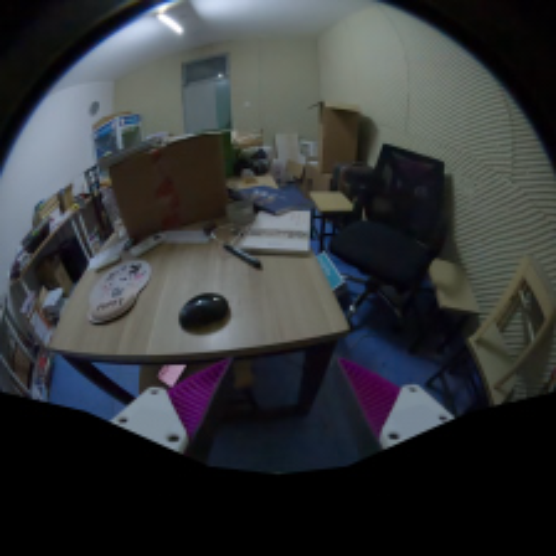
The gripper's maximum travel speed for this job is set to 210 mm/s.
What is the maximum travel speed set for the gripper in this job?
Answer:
210 mm/s.
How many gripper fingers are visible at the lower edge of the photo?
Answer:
Two gripper fingers.
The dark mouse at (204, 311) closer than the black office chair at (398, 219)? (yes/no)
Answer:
Yes
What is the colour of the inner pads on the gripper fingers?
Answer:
The inner pads of the gripper fingers are magenta.
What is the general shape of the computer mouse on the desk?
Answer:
The computer mouse has a rounded, oval shape.
